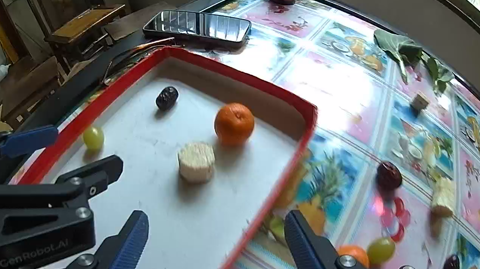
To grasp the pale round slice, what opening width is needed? approximately 3.0 cm
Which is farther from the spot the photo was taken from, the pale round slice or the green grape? the green grape
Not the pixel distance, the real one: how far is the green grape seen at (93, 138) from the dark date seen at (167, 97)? approximately 8.6 cm
